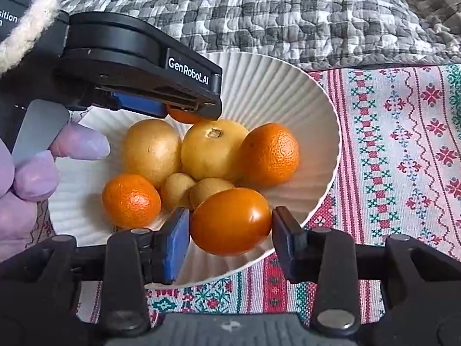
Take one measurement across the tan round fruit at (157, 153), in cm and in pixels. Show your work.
True size: about 4.3 cm
Endpoints: (125, 136), (180, 165)
Size in pixels = sqrt((180 - 125)^2 + (165 - 136)^2) = 62 px
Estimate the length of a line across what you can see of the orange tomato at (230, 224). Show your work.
True size: about 2.6 cm
Endpoints: (222, 191), (238, 254)
Size in pixels = sqrt((238 - 222)^2 + (254 - 191)^2) = 65 px
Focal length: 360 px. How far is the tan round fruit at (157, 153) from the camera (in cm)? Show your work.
Depth = focal length * true size / size in pixels = 360 * 4.3 / 62 = 25.0 cm
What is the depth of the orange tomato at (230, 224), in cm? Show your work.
Depth = focal length * true size / size in pixels = 360 * 2.6 / 65 = 14.4 cm
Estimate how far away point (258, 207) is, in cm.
13.7
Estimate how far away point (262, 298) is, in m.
0.190
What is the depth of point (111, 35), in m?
0.103
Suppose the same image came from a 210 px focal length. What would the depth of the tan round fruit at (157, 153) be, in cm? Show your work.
Depth = focal length * true size / size in pixels = 210 * 4.3 / 62 = 14.6 cm
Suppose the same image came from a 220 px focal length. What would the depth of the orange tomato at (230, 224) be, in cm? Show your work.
Depth = focal length * true size / size in pixels = 220 * 2.6 / 65 = 8.8 cm
